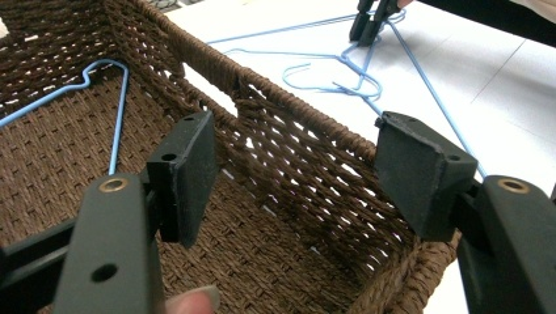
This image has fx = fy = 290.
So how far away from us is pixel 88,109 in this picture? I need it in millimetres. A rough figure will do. 305 mm.
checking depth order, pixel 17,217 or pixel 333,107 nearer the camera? Pixel 17,217.
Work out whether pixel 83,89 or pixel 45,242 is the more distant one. Pixel 83,89.
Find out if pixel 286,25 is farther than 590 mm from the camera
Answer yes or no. No.
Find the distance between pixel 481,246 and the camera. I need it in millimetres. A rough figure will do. 70 mm.
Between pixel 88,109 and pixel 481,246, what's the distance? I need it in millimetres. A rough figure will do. 354 mm.
